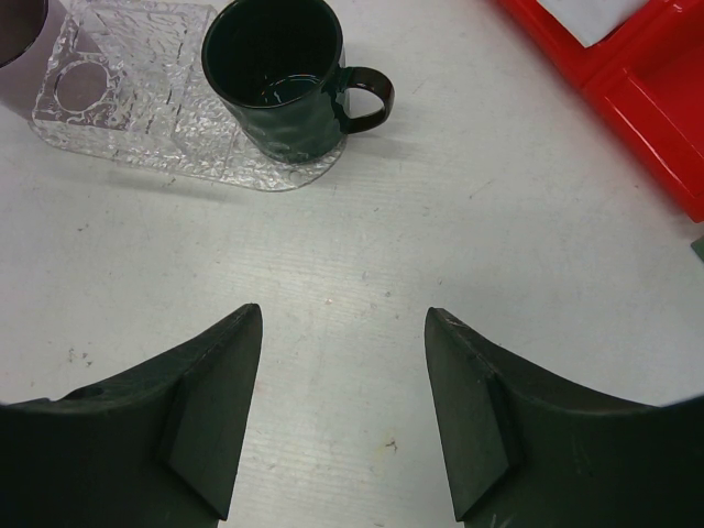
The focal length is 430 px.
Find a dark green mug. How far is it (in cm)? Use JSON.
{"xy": [281, 77], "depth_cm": 34.0}
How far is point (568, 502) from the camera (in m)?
0.060
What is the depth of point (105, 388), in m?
0.078
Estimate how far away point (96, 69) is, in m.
0.281
